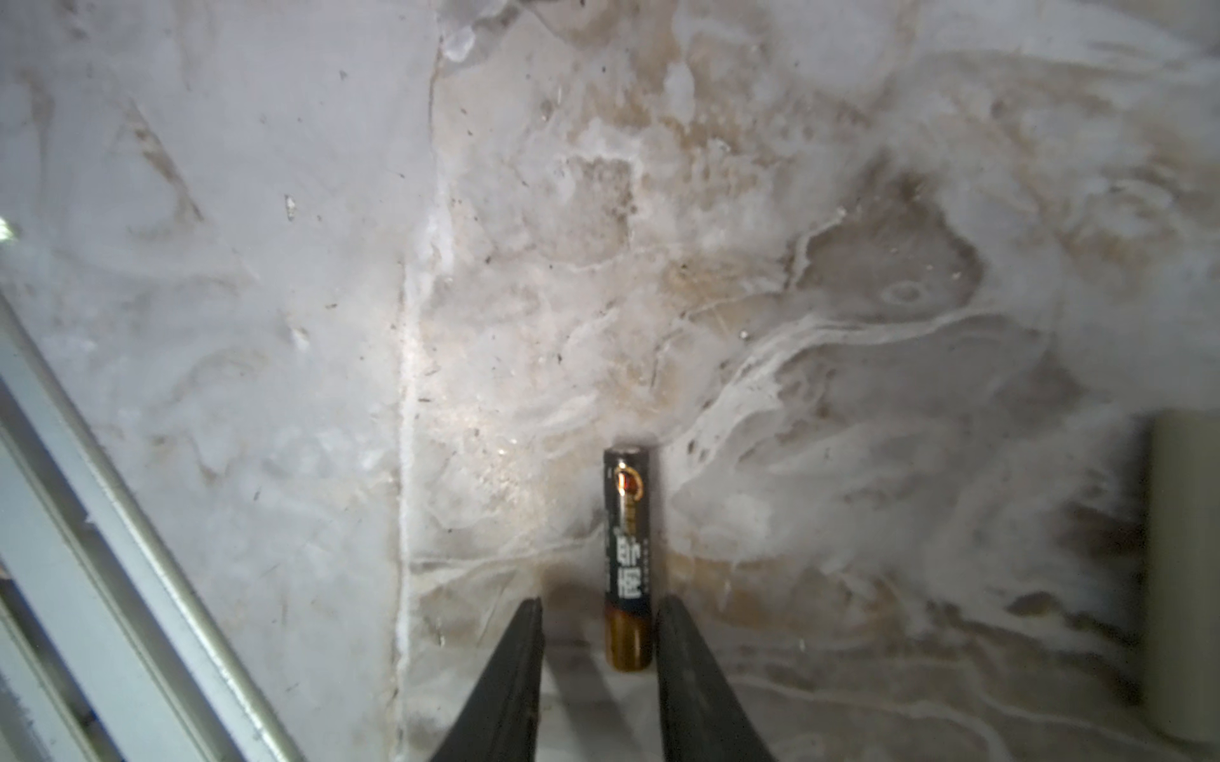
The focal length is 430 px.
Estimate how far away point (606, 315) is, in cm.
9.9
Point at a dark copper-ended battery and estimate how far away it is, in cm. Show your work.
Location: (624, 474)
Edge pixels: (626, 447), (629, 670)
Span in pixels = sqrt((629 - 626)^2 + (670 - 447)^2) = 223 px
True span: about 4.6 cm
Distance = focal length * true span / span in pixels = 430 * 4.6 / 223 = 8.9 cm
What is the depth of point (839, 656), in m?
0.09
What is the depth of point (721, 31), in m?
0.10
